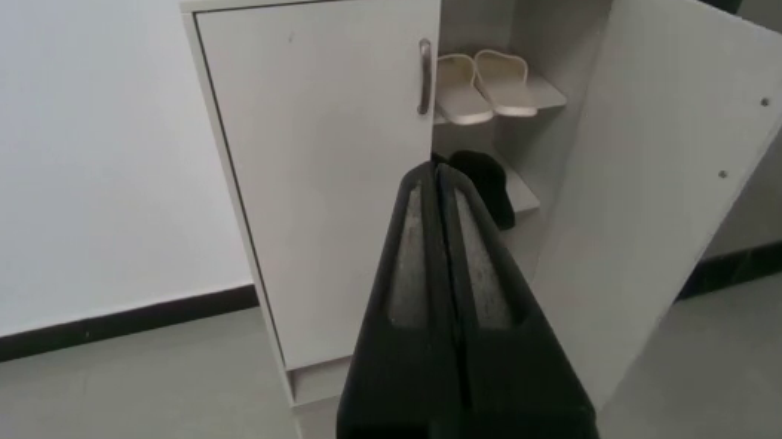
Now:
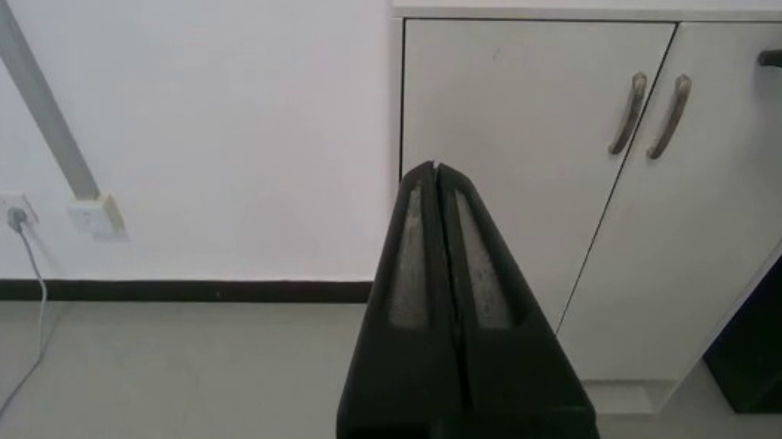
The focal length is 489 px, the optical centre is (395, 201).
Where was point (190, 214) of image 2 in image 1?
[33, 254]
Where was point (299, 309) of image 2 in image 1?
[180, 329]
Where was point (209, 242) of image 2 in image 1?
[64, 280]
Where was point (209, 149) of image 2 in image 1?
[40, 179]
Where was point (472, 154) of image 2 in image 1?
[294, 134]
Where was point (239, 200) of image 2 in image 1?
[88, 229]
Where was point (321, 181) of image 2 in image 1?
[173, 193]
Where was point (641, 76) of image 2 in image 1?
[425, 42]
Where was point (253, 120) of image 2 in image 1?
[83, 142]
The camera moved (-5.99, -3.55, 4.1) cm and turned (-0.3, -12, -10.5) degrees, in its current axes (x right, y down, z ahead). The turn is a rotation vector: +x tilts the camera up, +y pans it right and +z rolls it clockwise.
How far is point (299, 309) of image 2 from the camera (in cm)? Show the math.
Same point in image 1: (180, 329)
Lens distortion: small
With the camera's turn undone = (180, 329) rotated by (0.3, 12, 10.5) degrees = (276, 288)
Parallax in x = 276 - 299 = -23 px
Pixels from centre = 276 - 395 = -119 px
Depth = (focal length * move right - pixels from centre * move ahead) / parallax = (489 * (-5.99) - (-119) * 4.1) / (-23) = (-2929.11 - (-487.9)) / (-23) = -2441.21 / (-23) = 106.1 cm
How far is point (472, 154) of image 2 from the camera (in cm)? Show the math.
Same point in image 1: (294, 134)
Lens distortion: small
With the camera's turn undone = (294, 134) rotated by (0.3, 12, 10.5) degrees = (411, 125)
Parallax in x = 411 - 472 = -61 px
Pixels from centre = 411 - 395 = 16 px
Depth = (focal length * move right - pixels from centre * move ahead) / parallax = (489 * (-5.99) - 16 * 4.1) / (-61) = (-2929.11 - 65.6) / (-61) = -2994.71 / (-61) = 49.1 cm
